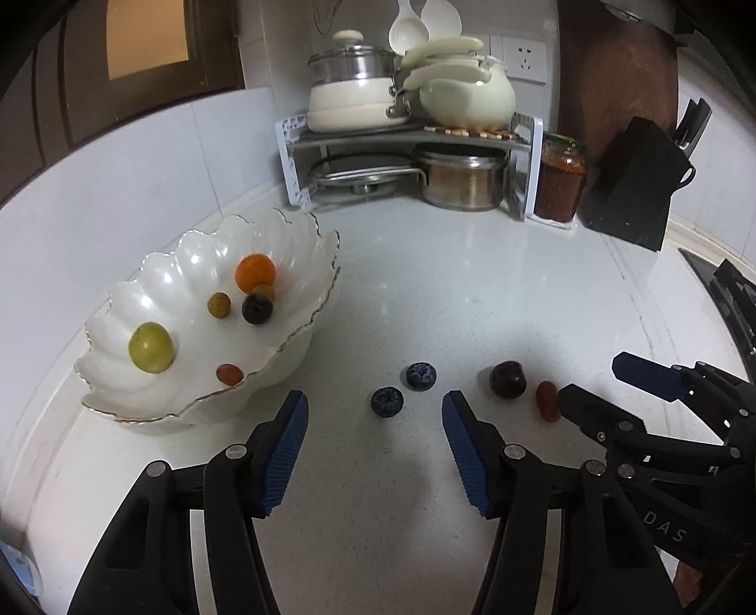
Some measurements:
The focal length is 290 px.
From where the picture was taken, the white scalloped bowl is about 0.292 m away.
The straight-line distance between the white scalloped bowl seen at (171,289) and the blueberry seen at (387,400) is 0.292 m.
To fit around the blueberry seen at (387,400), the fingers should spread 0.022 m.
